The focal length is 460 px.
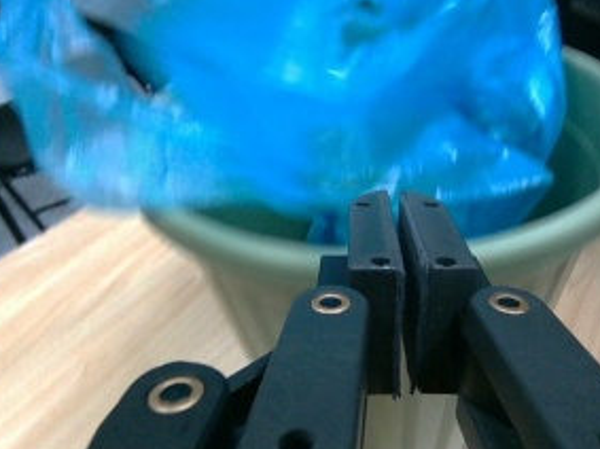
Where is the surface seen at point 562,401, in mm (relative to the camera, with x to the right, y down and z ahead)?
(30, 20, 50)

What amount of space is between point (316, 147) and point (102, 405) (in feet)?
0.86

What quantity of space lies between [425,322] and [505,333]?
1.7cm

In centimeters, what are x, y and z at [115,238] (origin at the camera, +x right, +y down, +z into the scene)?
(-18.2, 1.3, 47.9)

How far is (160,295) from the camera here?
1.333 ft

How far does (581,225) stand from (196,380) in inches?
4.41

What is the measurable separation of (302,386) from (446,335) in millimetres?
34

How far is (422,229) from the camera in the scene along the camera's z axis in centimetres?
8.9

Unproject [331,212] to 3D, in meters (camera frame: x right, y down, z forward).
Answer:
(0.012, -0.004, 0.164)

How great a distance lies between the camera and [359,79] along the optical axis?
0.17 metres

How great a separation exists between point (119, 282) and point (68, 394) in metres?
0.11

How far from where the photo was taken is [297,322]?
0.07 m

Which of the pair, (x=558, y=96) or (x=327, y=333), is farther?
(x=558, y=96)

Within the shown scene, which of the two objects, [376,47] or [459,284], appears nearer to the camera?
[459,284]

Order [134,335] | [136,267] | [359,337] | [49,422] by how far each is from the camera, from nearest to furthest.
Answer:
[359,337] < [49,422] < [134,335] < [136,267]

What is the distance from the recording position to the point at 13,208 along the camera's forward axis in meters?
1.64

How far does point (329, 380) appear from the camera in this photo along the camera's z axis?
0.184ft

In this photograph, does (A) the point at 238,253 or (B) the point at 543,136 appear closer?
(A) the point at 238,253

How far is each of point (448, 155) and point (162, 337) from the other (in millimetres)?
282

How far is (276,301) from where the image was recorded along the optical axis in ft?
0.47

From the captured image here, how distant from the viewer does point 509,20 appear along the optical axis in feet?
0.57

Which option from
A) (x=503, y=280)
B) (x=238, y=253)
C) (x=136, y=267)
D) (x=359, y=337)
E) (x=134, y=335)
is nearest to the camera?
(x=359, y=337)

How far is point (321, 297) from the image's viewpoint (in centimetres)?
7.3
